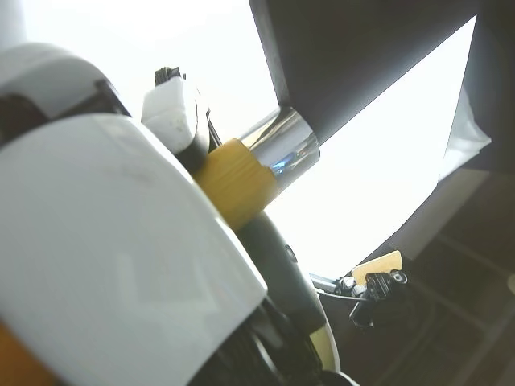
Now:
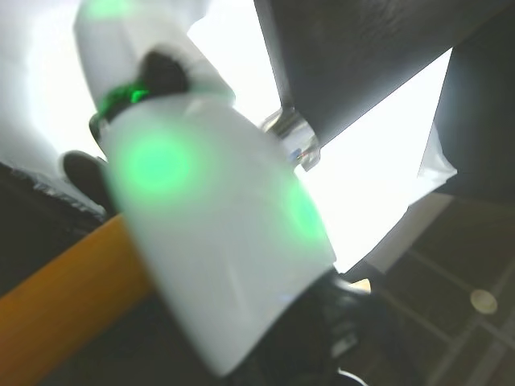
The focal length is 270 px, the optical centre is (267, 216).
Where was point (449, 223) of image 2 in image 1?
[481, 206]
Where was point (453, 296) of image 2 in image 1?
[489, 282]
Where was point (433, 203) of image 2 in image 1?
[462, 185]
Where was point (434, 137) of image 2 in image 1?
[463, 104]
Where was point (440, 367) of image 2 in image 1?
[478, 358]
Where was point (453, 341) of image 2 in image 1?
[491, 330]
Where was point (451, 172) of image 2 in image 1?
[484, 141]
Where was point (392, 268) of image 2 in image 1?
[420, 255]
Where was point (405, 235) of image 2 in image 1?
[432, 220]
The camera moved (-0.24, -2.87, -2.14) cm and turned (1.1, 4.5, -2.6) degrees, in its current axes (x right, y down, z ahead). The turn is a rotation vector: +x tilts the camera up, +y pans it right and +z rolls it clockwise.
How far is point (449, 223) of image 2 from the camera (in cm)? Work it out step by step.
Same point in image 1: (481, 206)
Lens distortion: too large to triangulate
Depth by eye ≈ 224.0 cm
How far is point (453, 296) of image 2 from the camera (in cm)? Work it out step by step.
Same point in image 1: (489, 282)
Lens distortion: too large to triangulate
Depth by eye ≈ 204.5 cm
